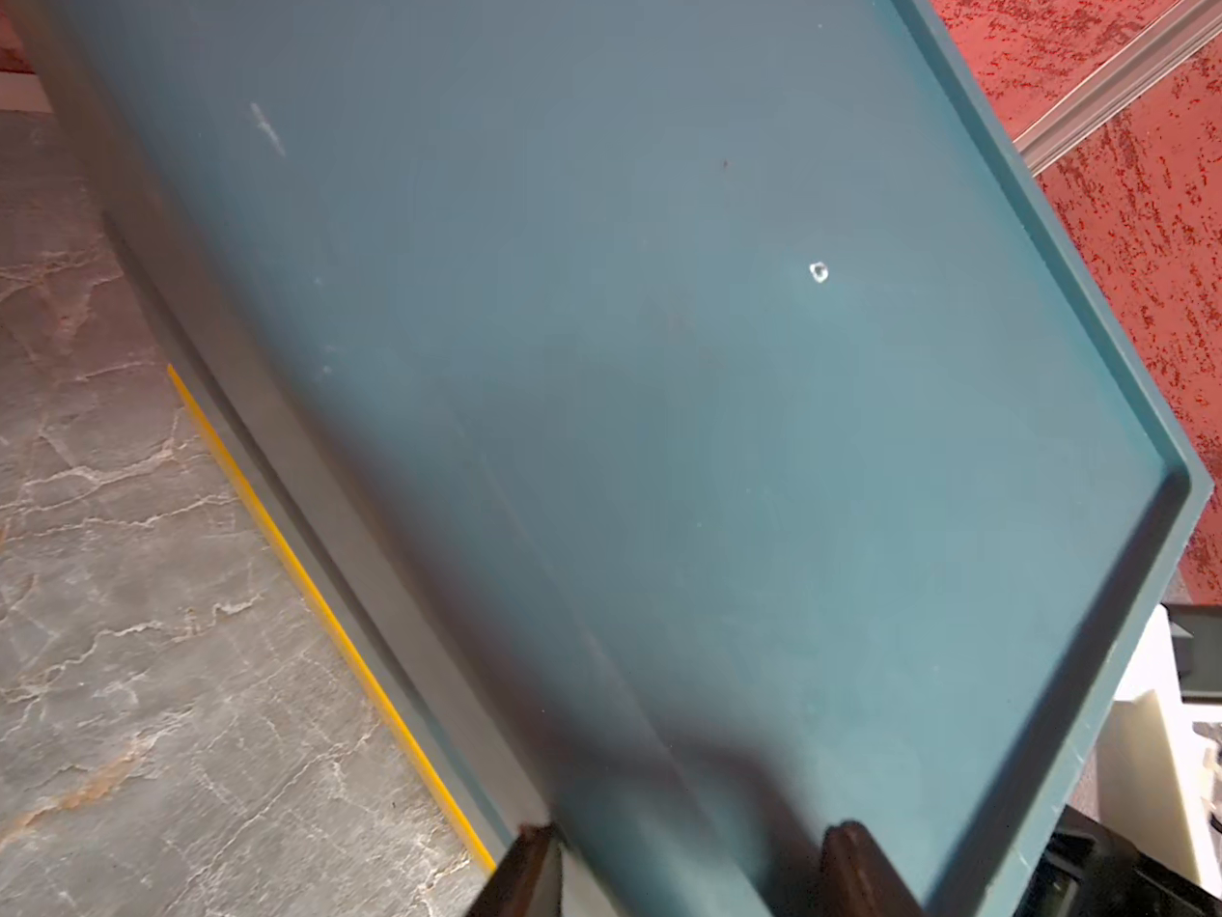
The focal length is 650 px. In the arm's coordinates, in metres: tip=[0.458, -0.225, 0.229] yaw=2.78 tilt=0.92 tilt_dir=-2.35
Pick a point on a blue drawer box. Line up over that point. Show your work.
Blue drawer box: pixel (674, 364)
Going straight down, the gripper lands at: (692, 856)
Error right in the picture: about -0.008 m
Error up in the picture: about 0.071 m
Picture right, in the arm's axes = (cos(yaw), sin(yaw)) = (cos(2.78), sin(2.78)) = (-0.935, 0.354)
Picture up, in the arm's axes = (-sin(yaw), cos(yaw)) = (-0.354, -0.935)
Move = error right * picture right + error up * picture up = -0.008 * (-0.935, 0.354) + 0.071 * (-0.354, -0.935) = (-0.018, -0.069) m
Target = tip + move = (0.458, -0.225) + (-0.018, -0.069) = (0.440, -0.294) m
Length of the move = sqrt((-0.018)^2 + (-0.069)^2) = 0.071 m
Lined up to begin with (within 0.02 m)? 0.071 >= 0.02, so no
